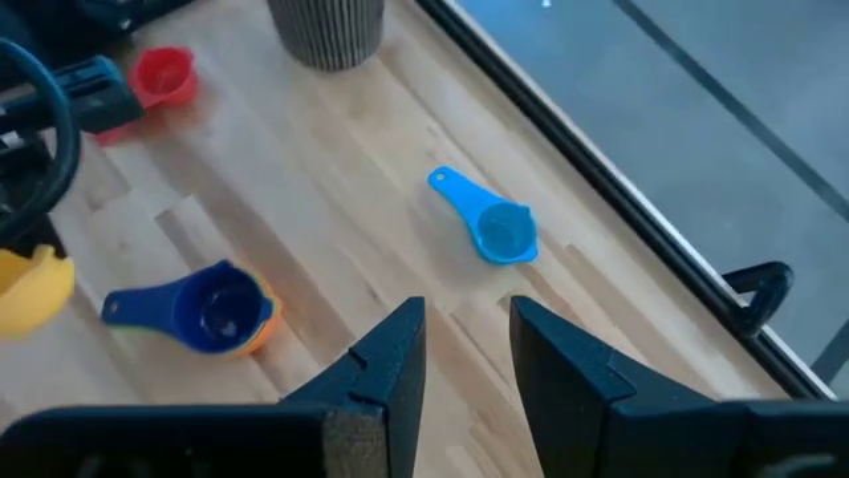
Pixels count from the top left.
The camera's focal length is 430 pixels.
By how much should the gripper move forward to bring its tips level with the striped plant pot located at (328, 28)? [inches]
Around 16.0 inches to go.
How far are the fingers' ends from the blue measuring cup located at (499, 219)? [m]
approx 0.358 meters
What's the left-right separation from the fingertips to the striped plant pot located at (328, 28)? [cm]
12.2 centimeters left, roughly.
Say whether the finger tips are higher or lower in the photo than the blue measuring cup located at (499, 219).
In the photo, the finger tips appear lower than the blue measuring cup located at (499, 219).
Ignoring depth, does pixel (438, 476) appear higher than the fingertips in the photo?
No.
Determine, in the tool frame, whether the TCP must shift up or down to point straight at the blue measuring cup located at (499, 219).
Go down.
